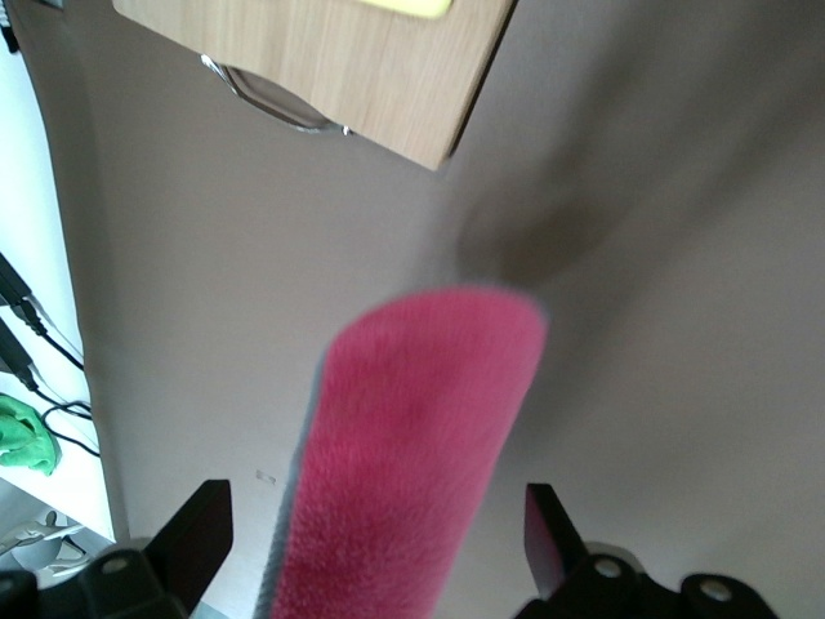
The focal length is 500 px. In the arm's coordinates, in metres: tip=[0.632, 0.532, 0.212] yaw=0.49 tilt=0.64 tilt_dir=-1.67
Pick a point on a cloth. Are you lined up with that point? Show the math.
Cloth: at (413, 439)
Going straight down, the gripper lands at: (422, 414)
Gap right in the image ≈ -0.001 m
Gap up in the image ≈ -0.005 m
Image right, in the arm's axes = (cos(yaw), sin(yaw)) = (cos(0.49), sin(0.49)) = (0.882, 0.471)
Image up, in the arm's axes = (-sin(yaw), cos(yaw)) = (-0.471, 0.882)
Move = gap right · image right + gap up · image up = -0.001 · (0.882, 0.471) + (-0.005) · (-0.471, 0.882) = (0.001, -0.005) m
Goal = tip + move = (0.632, 0.532) + (0.001, -0.005) = (0.633, 0.527) m
Distance to move = √(0.001² + (-0.005)²) = 0.005 m
Lined up (within 0.02 m)? 0.005 < 0.02, so yes
